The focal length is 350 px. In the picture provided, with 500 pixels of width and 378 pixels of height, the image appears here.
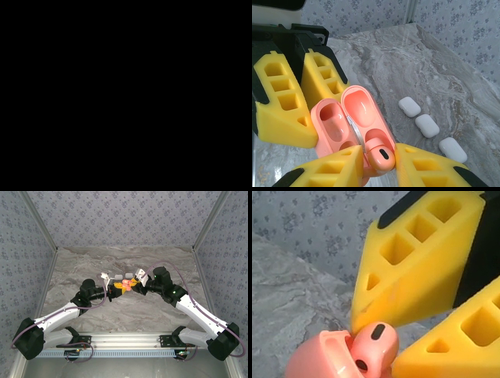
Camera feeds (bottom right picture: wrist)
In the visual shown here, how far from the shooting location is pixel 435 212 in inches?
4.81

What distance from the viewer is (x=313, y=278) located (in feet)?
2.303

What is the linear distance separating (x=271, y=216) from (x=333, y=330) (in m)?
0.389

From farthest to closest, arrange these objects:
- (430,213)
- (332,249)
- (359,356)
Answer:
1. (332,249)
2. (430,213)
3. (359,356)

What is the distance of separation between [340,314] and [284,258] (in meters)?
0.192

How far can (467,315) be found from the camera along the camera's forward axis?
3.60 inches

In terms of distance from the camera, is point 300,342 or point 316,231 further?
point 316,231

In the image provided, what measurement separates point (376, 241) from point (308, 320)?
1.546 ft

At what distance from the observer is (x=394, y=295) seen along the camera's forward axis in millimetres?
106

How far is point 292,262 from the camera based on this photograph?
72.6 centimetres

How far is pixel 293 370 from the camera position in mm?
86

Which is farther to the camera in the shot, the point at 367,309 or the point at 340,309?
the point at 340,309

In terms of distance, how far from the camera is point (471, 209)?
0.379ft

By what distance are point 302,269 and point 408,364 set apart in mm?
651

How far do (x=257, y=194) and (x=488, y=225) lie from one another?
2.597ft

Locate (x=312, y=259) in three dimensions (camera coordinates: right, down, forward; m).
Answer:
(-0.147, -0.056, 0.835)

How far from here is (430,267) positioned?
0.112 meters

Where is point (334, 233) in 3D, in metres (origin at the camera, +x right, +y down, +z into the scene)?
(-0.090, -0.108, 0.797)

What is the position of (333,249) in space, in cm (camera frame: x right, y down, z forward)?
(-9.4, -7.6, 80.8)

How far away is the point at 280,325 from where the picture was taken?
0.531m

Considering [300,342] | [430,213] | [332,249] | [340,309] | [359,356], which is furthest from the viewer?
[332,249]

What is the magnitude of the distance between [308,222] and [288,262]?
0.433 ft
